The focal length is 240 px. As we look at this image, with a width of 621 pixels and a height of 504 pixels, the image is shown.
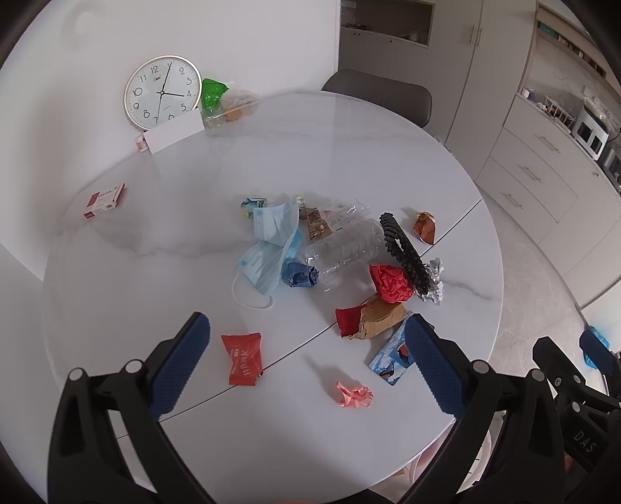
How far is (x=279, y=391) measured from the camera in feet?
0.919

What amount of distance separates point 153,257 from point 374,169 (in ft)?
1.676

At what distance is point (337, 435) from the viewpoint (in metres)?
0.246

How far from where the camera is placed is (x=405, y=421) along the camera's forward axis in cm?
24.8

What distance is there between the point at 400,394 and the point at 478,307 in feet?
0.689

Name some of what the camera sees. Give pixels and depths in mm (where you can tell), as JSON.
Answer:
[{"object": "crumpled pink paper", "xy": [354, 396], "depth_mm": 269}, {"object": "black mesh sleeve", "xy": [406, 254]}, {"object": "red snack wrapper", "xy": [243, 359], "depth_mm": 284}, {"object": "clear plastic bottle", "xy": [346, 248]}, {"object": "worktop", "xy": [163, 240], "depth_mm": 412}, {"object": "red crumpled paper", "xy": [392, 283], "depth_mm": 292}]

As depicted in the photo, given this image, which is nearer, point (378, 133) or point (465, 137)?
point (378, 133)

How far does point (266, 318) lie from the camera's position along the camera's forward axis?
0.337m

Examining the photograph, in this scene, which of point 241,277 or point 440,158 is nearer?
point 241,277

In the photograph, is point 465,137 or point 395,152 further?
point 465,137

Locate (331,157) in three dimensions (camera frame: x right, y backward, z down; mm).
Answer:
(62, -540, -229)

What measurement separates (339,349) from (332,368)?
2.8 centimetres

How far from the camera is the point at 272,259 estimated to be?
0.368 meters

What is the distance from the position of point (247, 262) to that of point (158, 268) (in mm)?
180

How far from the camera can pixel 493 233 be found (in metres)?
0.420

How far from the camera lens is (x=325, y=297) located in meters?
0.354

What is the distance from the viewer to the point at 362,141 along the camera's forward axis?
0.583 m

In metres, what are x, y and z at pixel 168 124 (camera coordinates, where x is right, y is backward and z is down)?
(-0.412, -0.552, -0.384)
